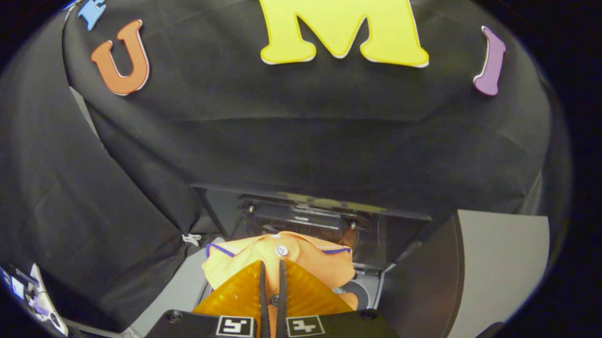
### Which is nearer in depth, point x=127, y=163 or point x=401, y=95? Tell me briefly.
Point x=401, y=95, by the look of it.

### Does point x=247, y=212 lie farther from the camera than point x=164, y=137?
no

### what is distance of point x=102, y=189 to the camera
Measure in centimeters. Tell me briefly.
56.6cm.

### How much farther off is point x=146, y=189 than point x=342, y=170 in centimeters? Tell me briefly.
13.0cm, approximately.

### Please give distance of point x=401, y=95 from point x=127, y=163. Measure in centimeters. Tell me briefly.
Close to 108.1cm.

